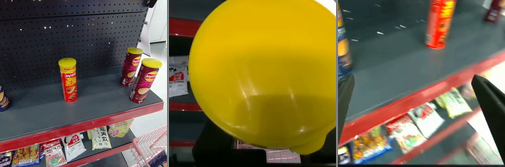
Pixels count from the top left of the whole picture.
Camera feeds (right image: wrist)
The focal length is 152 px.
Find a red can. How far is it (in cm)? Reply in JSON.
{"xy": [438, 23], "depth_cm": 44.2}
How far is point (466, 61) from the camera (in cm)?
44.7
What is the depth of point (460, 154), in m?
1.141
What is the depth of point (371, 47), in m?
0.519
